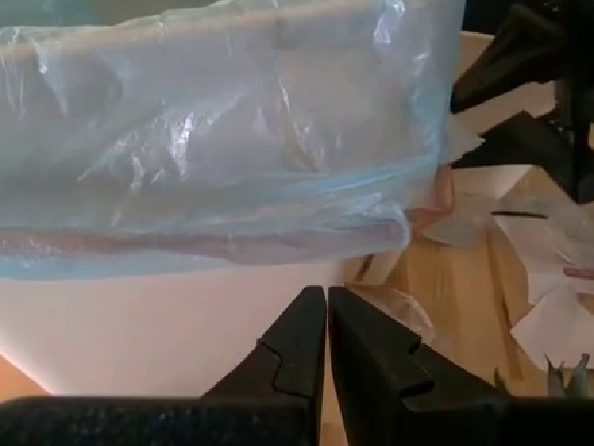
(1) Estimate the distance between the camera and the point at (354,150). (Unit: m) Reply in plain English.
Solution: The depth is 0.101 m.
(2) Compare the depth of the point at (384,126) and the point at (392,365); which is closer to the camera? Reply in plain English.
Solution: The point at (392,365) is closest.
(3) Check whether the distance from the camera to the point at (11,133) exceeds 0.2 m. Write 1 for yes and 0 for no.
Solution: 0
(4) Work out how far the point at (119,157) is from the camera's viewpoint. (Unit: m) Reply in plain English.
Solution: That's 0.093 m.
